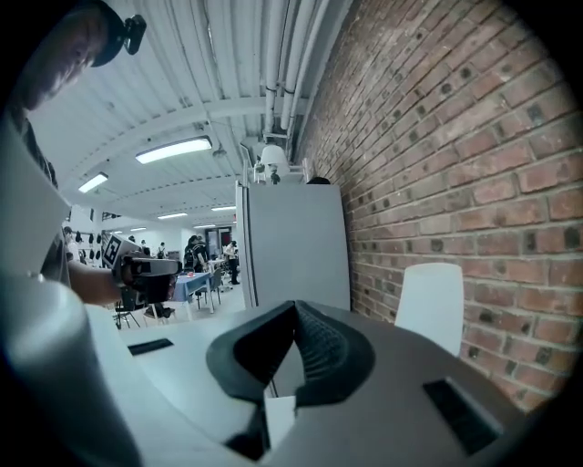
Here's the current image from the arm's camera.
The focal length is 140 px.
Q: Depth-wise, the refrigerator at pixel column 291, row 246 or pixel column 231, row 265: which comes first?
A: refrigerator at pixel column 291, row 246
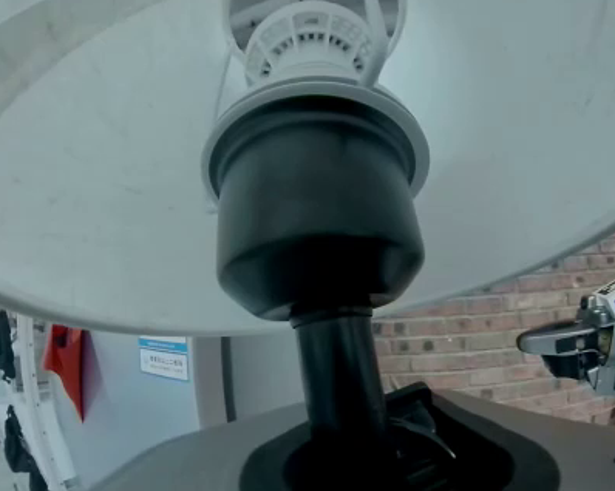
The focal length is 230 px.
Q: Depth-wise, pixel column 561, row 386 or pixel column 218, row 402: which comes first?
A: pixel column 218, row 402
